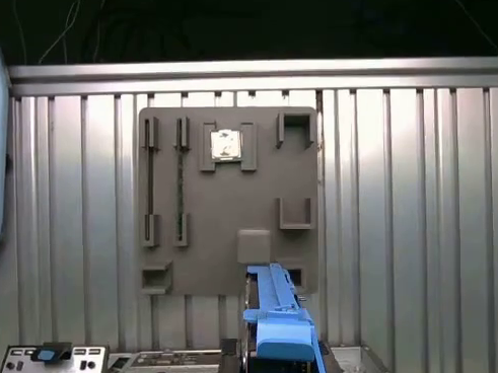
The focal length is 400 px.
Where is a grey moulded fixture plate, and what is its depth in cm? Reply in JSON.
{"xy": [232, 208], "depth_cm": 46.5}
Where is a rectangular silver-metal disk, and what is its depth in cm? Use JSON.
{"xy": [274, 302], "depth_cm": 17.3}
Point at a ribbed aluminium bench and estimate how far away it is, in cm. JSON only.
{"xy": [457, 257], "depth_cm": 47.5}
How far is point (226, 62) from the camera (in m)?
0.475
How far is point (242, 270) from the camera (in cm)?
46.6
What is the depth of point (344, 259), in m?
0.475
